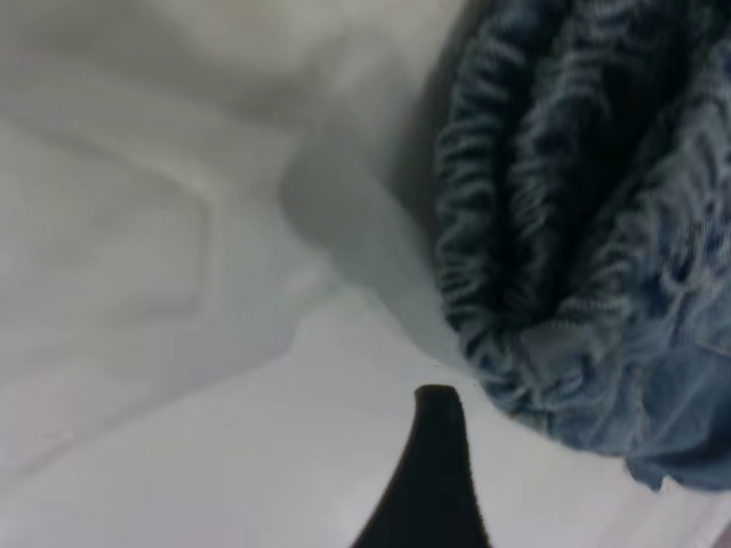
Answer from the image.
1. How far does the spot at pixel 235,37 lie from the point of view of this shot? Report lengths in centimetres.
Depth: 12.0 centimetres.
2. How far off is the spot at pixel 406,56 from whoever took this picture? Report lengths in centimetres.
It's roughly 14.4 centimetres from the lens.
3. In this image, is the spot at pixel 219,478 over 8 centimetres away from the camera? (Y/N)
Y
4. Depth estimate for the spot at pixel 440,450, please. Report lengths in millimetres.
101 millimetres or so.
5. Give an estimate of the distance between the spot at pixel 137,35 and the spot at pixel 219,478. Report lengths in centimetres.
I'd say 9.8 centimetres.
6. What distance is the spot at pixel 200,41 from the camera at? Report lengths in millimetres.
Looks like 117 millimetres.
